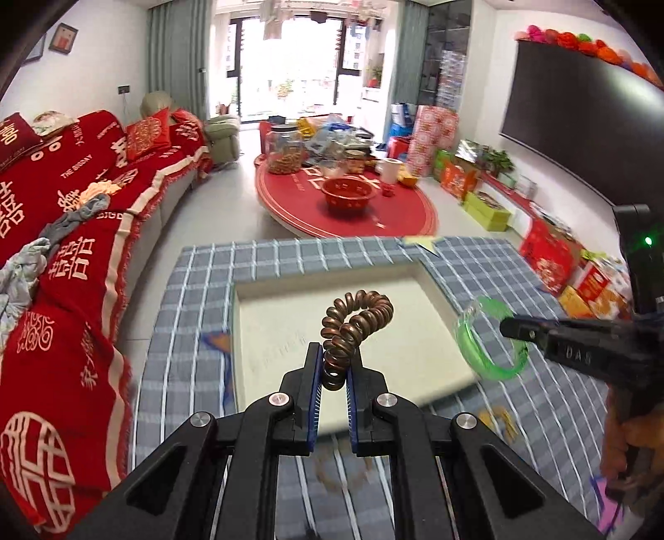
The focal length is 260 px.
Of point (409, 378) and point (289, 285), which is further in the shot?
point (289, 285)

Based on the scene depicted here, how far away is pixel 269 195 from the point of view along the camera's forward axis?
860mm

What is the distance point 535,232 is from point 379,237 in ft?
4.97

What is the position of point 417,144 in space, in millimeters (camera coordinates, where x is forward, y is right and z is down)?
(2195, 823, -1392)

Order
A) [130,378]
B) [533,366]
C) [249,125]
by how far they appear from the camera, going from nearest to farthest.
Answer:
[533,366]
[130,378]
[249,125]

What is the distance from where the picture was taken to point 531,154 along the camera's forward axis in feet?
4.95

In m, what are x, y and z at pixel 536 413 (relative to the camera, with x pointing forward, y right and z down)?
(0.240, 0.281, 0.181)

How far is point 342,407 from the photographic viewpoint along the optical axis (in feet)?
0.84

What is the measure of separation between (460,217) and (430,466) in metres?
2.11

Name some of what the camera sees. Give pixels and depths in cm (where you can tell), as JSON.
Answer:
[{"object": "red round table", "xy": [408, 214], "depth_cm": 83.3}, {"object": "shallow cream-lined tray", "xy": [291, 328], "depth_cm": 32.4}, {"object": "red sofa", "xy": [62, 249]}, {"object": "bangle", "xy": [490, 343]}, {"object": "brown beaded bracelet", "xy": [355, 322]}, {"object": "yellow bracelet", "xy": [498, 418]}]

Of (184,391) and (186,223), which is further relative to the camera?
(186,223)

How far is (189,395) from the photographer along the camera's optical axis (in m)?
0.24

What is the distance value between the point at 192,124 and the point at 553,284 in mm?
2814

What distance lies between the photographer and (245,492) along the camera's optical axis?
3.9cm

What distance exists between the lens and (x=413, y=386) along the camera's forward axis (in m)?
0.28

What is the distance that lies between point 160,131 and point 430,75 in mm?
2922

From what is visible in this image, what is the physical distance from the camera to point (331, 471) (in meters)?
0.20

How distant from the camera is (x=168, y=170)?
1155mm
